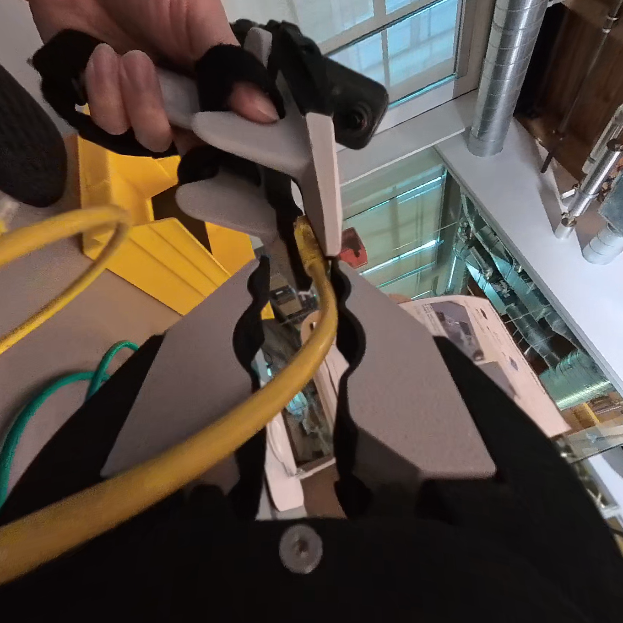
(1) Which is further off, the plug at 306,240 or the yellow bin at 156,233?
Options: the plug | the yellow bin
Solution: the yellow bin
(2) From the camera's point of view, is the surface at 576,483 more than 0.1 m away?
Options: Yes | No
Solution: No
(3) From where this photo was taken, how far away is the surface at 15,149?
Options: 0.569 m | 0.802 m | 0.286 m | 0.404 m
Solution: 0.286 m
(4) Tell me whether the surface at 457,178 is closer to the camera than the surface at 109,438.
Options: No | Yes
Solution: No
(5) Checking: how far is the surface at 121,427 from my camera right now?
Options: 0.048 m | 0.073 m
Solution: 0.073 m
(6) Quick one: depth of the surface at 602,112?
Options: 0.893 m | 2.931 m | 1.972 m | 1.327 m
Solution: 2.931 m
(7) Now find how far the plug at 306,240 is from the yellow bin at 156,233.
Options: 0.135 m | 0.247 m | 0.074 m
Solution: 0.247 m
